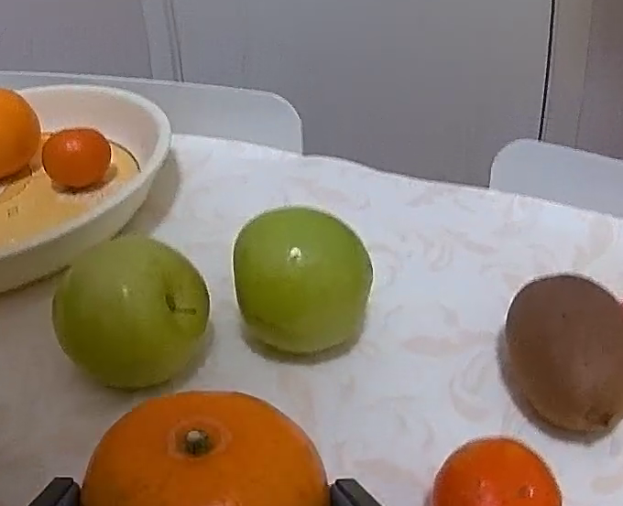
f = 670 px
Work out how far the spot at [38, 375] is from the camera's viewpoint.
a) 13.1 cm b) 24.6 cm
b
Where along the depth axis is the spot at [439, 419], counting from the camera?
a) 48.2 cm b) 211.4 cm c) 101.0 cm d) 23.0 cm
d
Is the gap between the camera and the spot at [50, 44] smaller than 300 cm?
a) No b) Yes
b
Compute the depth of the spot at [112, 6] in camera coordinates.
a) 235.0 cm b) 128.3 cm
b
